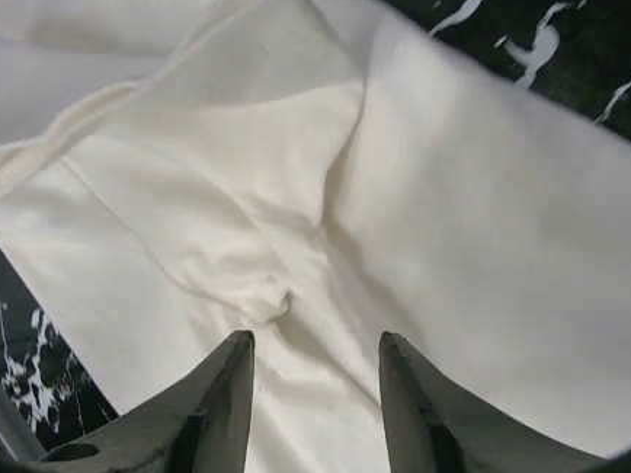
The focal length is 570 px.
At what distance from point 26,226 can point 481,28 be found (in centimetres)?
25.4

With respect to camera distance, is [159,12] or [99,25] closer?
[159,12]

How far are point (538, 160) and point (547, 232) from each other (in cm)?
2.0

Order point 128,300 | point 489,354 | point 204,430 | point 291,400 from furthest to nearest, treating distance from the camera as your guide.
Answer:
point 128,300
point 291,400
point 489,354
point 204,430

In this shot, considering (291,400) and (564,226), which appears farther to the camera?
(291,400)

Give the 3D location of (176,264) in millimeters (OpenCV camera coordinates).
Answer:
(-60, 12, 246)

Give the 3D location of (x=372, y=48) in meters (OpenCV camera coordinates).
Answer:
(0.017, -0.056, 0.174)

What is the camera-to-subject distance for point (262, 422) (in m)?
0.227

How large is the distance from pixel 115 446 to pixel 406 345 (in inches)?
2.89

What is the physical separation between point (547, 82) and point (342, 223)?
2.90 inches

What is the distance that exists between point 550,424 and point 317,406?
0.084m

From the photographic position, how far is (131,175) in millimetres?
256

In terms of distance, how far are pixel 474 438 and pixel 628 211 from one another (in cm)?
9.8

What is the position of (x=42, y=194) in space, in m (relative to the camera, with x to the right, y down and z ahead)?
(-0.144, -0.022, 0.303)

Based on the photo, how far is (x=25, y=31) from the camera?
0.283 m

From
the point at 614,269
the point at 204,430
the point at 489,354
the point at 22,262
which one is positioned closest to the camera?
the point at 204,430

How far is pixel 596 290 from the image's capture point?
0.506ft

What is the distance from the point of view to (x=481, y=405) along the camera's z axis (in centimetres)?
9.3

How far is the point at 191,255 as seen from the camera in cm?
23.7

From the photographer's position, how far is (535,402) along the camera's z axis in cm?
16.6

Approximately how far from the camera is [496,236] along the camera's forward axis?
0.551ft

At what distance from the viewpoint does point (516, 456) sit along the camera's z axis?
0.068 metres

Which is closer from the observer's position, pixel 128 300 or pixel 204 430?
pixel 204 430
